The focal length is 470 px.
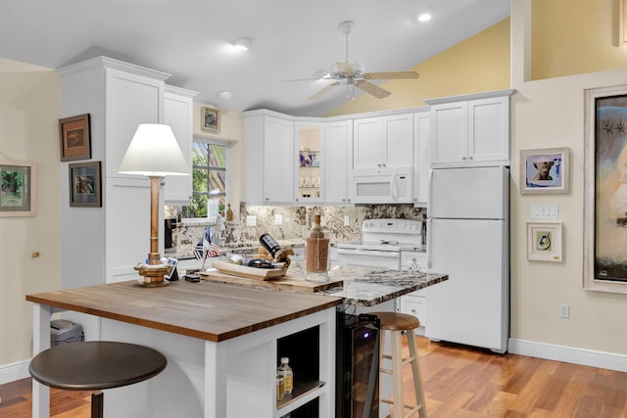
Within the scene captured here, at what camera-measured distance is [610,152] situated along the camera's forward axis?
12.7 ft

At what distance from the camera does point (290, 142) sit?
5.69 metres

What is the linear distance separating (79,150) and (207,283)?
6.44ft

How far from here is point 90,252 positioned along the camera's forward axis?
11.8 feet

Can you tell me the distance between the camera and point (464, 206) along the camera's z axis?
436 cm

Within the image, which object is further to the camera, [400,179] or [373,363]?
[400,179]

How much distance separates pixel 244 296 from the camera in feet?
6.54

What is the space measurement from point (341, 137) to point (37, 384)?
14.2ft

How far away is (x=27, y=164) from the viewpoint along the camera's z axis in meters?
3.57

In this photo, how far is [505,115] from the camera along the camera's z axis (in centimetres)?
432

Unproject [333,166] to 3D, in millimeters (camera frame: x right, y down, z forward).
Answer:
(247, -517, 5754)

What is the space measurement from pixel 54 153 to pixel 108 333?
7.22 ft

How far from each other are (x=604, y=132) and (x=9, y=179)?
472cm

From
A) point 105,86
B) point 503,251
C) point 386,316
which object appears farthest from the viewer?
point 503,251

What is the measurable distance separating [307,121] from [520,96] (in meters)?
2.48

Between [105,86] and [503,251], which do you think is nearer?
[105,86]

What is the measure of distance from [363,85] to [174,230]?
7.84ft

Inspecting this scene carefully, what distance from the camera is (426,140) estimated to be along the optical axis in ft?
16.8

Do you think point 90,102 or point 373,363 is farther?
point 90,102

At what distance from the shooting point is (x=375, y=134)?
5.45 metres

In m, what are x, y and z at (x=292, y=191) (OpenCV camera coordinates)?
(-0.25, -0.21, 5.65)

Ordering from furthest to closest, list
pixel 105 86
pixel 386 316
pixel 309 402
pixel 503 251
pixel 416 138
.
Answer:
pixel 416 138, pixel 503 251, pixel 105 86, pixel 386 316, pixel 309 402

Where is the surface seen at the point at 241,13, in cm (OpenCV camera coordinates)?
(-58, -157, 375)
